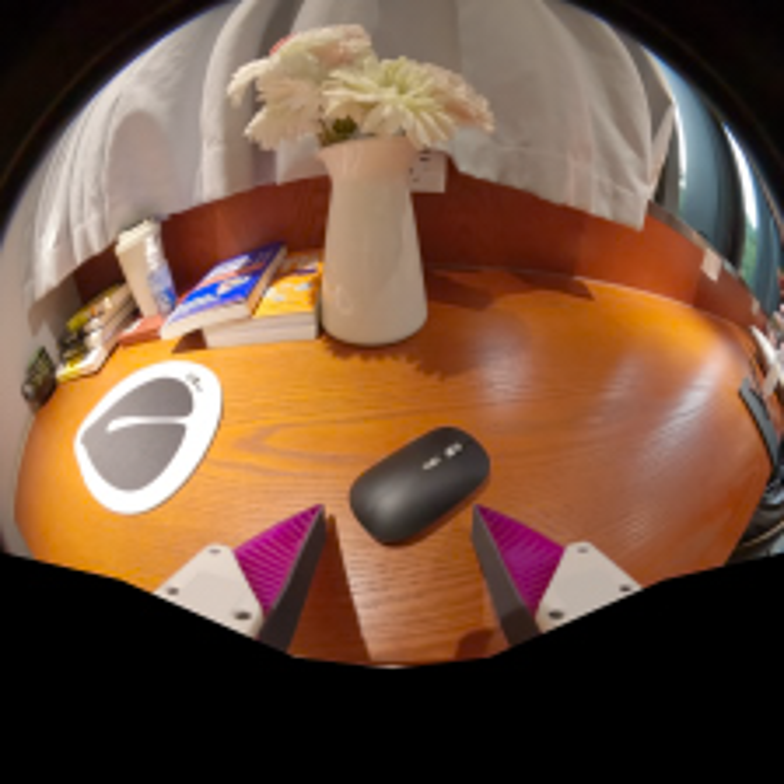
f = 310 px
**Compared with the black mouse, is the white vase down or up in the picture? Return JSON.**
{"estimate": "up"}

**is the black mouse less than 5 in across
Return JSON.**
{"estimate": true}

